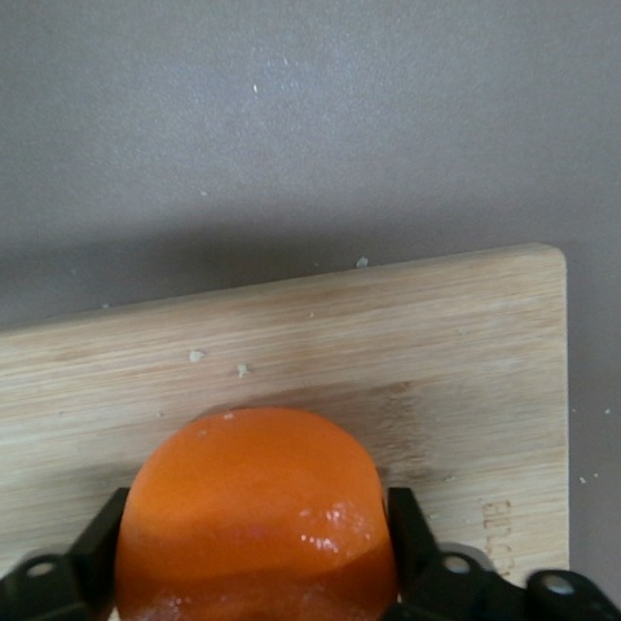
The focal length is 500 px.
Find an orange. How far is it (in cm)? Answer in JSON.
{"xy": [254, 516], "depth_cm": 11.5}
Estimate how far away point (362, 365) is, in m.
0.153
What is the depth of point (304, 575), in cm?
11.1
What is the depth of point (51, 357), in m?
0.148
